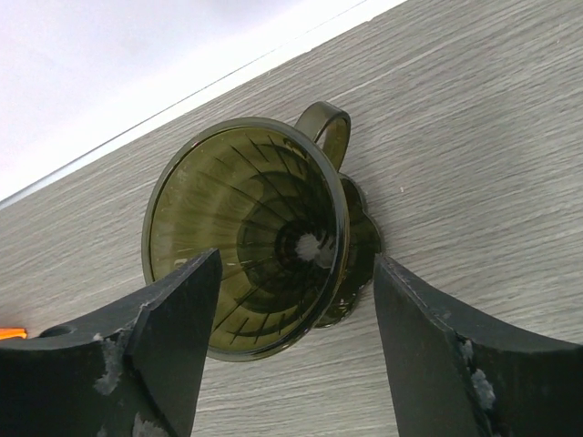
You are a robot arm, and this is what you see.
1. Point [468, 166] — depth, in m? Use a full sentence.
The camera sees point [468, 166] at a depth of 0.210 metres.
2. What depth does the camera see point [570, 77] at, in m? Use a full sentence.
From the viewpoint of this photo, point [570, 77] is 0.194 metres away.
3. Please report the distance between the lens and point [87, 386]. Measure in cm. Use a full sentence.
From the viewpoint of this photo, point [87, 386] is 6.1 centimetres away.
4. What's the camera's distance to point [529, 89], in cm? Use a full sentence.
The camera is separated from point [529, 89] by 20.2 centimetres.
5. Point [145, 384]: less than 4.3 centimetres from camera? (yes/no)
No
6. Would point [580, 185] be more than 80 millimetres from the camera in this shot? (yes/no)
Yes
